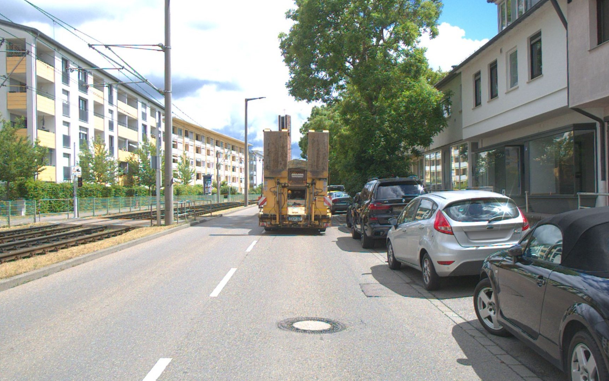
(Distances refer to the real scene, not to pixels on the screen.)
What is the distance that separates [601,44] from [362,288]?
31.8ft

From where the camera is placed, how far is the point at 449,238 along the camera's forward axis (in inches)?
332

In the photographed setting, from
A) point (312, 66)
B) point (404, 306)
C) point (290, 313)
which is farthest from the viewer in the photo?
point (312, 66)

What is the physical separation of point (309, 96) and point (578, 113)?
52.7ft

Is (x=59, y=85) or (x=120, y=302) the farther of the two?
(x=59, y=85)

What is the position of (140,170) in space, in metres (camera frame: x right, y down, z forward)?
(-19.63, -2.24, 67.85)

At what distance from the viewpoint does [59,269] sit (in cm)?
1052

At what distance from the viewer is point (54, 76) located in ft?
162

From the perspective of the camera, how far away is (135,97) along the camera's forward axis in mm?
72020

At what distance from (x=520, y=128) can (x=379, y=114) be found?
7.21 metres

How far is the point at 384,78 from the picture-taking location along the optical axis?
2484cm

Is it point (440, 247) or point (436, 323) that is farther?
point (440, 247)

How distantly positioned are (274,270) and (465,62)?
16.1 metres

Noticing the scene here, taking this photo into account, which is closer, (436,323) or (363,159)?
(436,323)

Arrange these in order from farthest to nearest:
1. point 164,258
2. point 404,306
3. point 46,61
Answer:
point 46,61 → point 164,258 → point 404,306

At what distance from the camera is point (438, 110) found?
93.3 ft

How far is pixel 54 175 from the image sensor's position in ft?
161

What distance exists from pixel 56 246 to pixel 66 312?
9.81 m

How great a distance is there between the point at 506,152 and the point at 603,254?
73.1 feet

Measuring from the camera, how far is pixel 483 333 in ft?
20.6

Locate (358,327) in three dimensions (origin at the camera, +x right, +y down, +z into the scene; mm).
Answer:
(621, 1506, 6556)

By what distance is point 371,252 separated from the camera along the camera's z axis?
14.2 metres

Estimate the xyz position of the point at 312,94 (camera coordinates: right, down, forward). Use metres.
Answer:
(0.43, -4.98, 30.94)
